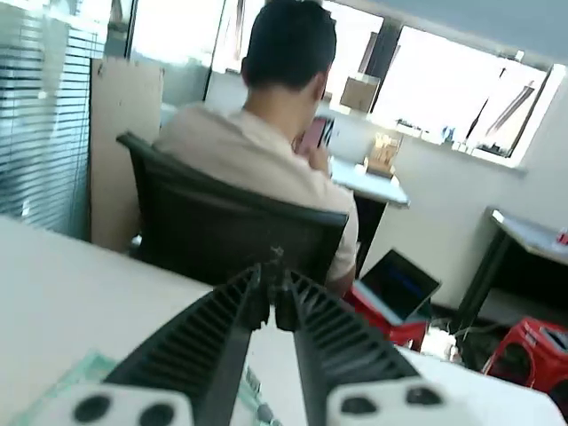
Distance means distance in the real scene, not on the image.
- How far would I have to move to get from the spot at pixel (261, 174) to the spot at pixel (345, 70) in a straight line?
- 177.4 cm.
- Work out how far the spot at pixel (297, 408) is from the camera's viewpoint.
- 48.4 cm.
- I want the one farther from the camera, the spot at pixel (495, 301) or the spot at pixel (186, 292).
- The spot at pixel (495, 301).
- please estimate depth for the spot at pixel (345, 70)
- 227.7 cm.
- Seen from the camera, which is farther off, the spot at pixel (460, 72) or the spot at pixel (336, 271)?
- The spot at pixel (460, 72).
